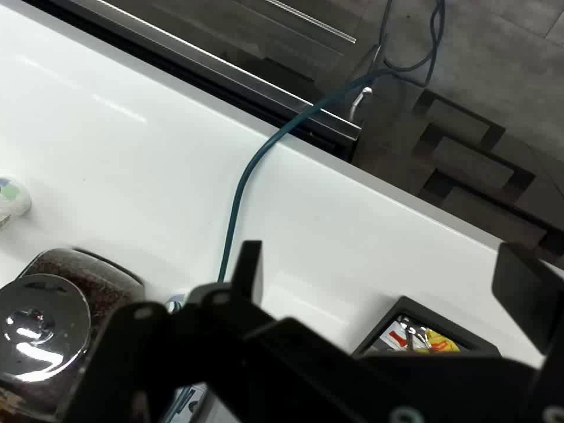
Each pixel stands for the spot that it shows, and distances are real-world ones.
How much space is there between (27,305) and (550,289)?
1.957ft

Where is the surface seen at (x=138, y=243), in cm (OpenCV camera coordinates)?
(-20.4, 4.6, 62.2)

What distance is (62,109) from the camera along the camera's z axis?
0.540 meters

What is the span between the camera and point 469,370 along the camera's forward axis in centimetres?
9.1

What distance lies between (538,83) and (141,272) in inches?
54.53

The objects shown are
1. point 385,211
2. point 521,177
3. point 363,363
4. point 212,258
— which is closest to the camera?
point 363,363

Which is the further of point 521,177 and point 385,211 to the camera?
point 521,177

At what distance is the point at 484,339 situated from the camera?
1.810 feet

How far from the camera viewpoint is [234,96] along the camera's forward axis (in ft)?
1.883

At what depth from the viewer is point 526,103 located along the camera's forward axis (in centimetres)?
142.6

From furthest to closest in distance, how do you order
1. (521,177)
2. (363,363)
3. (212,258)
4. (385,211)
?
1. (521,177)
2. (212,258)
3. (385,211)
4. (363,363)

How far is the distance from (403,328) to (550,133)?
1.255 meters

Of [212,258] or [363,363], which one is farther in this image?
[212,258]

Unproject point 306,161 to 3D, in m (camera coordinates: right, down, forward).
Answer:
(0.029, -0.058, 0.501)

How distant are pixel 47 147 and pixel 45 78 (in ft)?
0.306

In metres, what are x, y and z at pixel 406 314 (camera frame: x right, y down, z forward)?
(0.159, 0.131, 0.543)

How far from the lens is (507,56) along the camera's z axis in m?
1.380

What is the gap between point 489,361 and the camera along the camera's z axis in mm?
94

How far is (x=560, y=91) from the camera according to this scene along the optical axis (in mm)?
1384

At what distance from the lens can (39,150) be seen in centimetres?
58.3

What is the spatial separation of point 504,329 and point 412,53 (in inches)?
45.18

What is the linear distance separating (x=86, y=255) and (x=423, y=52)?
4.090 feet
